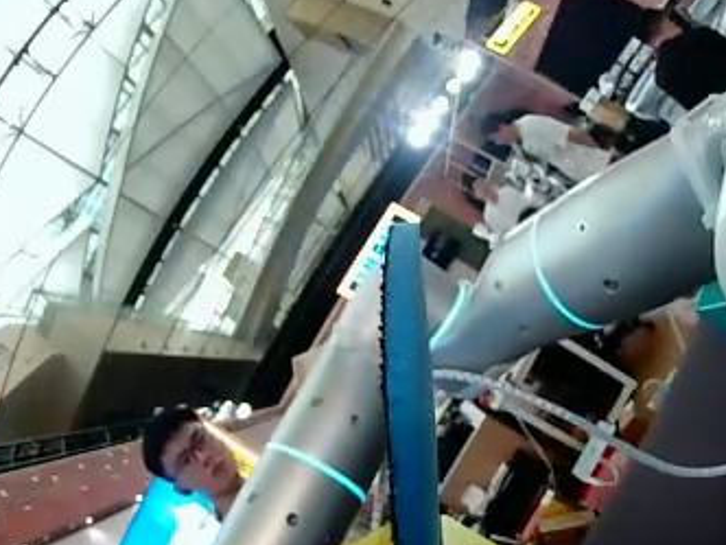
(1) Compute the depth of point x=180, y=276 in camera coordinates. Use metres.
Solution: I'd estimate 5.767 metres.
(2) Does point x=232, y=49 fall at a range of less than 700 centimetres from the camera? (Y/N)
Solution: Y
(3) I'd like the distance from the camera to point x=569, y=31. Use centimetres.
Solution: Roughly 531.1 centimetres from the viewpoint.
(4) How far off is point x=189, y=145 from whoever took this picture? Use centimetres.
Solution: Close to 518.3 centimetres.
